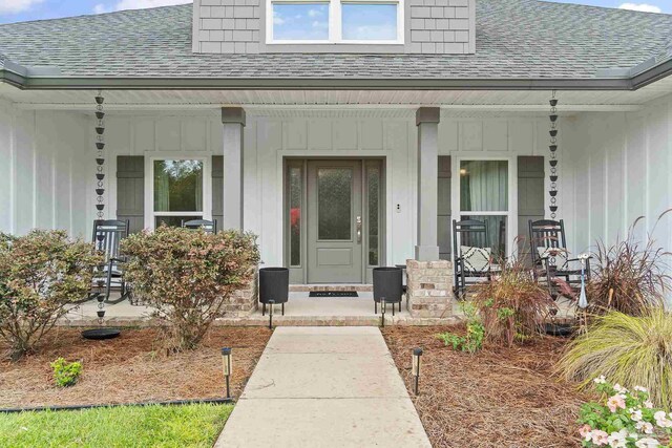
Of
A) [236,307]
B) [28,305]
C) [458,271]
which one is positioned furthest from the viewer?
[458,271]

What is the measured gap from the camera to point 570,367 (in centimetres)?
327

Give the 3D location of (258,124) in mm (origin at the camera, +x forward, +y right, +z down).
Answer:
(6816, -1169, -1511)

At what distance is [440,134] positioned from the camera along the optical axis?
689 cm

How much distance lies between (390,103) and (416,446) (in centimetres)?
392

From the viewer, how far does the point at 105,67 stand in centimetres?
501

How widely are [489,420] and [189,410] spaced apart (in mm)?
1837

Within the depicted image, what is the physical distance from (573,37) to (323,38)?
3629mm

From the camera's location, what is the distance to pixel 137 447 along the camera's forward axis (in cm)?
240

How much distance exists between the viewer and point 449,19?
233 inches

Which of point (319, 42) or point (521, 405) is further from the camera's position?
point (319, 42)

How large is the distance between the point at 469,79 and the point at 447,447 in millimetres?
3739

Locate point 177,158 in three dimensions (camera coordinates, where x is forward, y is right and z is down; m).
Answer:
(6.88, -2.41, -0.99)

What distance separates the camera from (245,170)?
679cm

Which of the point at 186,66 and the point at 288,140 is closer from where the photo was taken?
the point at 186,66

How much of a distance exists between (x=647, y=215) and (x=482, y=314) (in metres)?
2.79

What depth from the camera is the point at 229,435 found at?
2.52 metres

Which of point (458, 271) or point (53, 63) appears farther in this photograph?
point (458, 271)

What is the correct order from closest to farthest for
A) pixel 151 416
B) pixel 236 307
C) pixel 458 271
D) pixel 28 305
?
pixel 151 416
pixel 28 305
pixel 236 307
pixel 458 271

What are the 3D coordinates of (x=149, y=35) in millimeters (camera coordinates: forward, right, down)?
(6473, -2681, -2719)

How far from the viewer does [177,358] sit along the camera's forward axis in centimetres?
382

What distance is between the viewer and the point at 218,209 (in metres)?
6.81

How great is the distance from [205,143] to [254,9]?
205 centimetres
